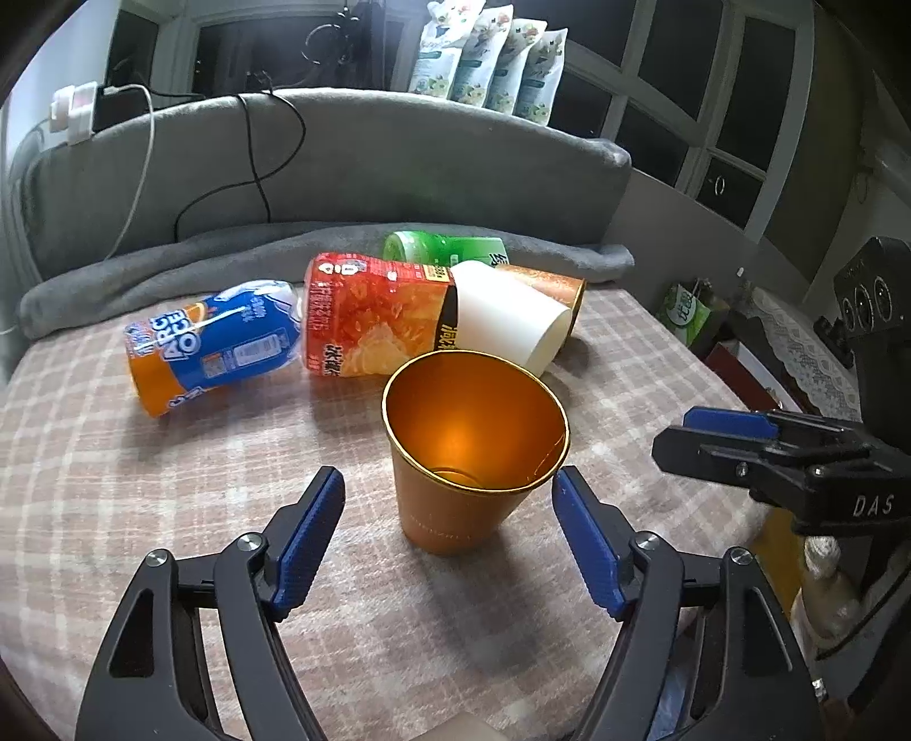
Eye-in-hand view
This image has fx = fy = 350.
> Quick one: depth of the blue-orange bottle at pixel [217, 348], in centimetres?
18.1
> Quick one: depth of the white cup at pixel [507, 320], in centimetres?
23.8
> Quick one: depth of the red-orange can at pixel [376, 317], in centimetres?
20.3
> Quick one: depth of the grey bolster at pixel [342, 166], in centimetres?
30.4
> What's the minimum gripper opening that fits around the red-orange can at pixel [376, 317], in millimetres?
82
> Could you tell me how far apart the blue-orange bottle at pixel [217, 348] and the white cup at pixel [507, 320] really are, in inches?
7.6
